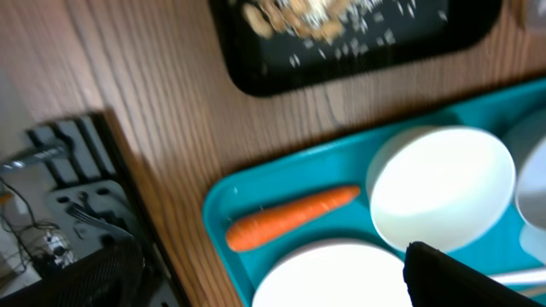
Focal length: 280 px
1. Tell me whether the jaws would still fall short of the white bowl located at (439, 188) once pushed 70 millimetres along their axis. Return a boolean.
True
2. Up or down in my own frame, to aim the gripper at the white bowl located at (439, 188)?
Down
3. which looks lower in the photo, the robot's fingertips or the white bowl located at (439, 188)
The robot's fingertips
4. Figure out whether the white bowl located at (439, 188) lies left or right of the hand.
Right
